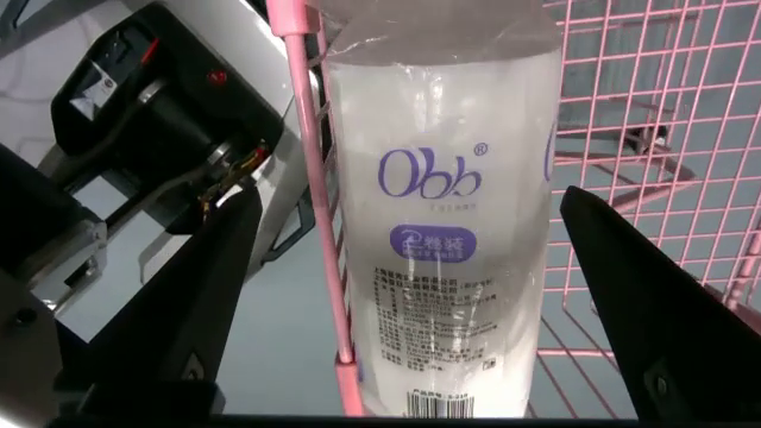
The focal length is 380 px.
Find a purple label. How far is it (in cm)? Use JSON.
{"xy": [442, 244], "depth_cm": 11.0}
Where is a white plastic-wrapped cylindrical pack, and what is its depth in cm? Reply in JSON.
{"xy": [445, 64], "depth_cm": 9.0}
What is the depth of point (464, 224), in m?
0.11
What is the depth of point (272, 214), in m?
0.70
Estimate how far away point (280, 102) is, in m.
0.63
